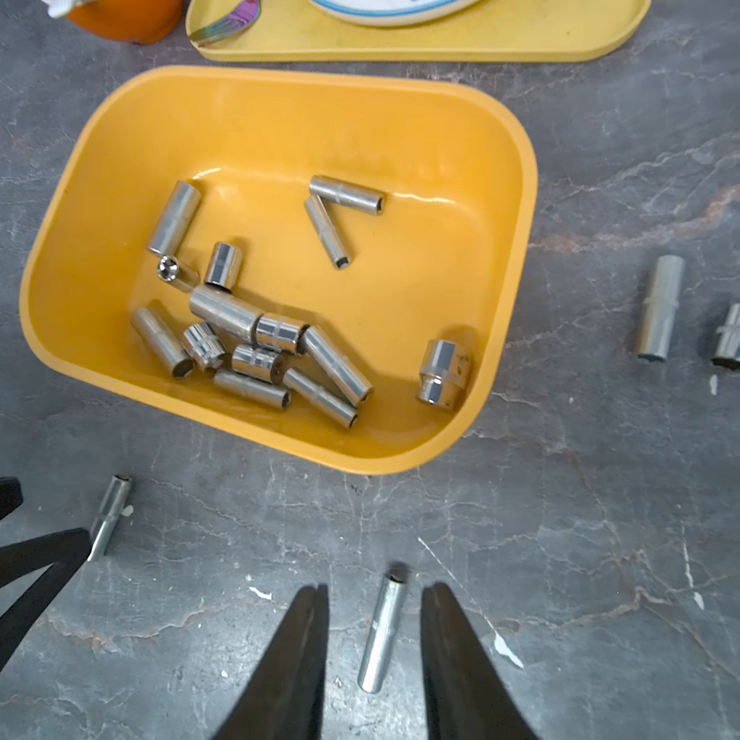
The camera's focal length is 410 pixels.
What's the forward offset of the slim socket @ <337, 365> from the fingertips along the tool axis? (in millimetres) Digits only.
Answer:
136
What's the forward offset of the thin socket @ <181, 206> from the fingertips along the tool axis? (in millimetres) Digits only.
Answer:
222
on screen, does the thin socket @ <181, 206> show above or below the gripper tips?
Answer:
above
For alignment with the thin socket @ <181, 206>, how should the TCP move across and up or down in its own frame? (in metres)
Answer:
0.127 to the left, 0.056 up
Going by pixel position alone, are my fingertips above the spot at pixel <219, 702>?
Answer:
yes
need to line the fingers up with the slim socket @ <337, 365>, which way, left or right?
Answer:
left
